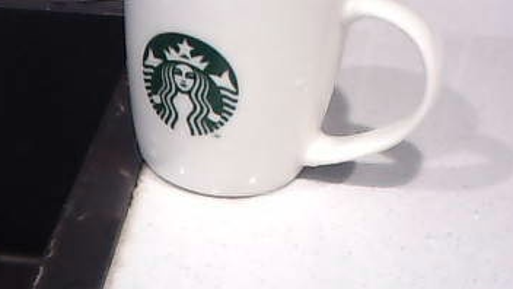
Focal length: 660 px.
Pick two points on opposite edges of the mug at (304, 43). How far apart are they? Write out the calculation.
Actual size ≈ 11.1 cm
Opposite edges: (126, 52), (434, 37)
Apparent size = √((434 − 126)² + (52 − 37)²) = 308 px
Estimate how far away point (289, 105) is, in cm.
24.3
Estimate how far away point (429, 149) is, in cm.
30.0
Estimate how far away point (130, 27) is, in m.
0.247
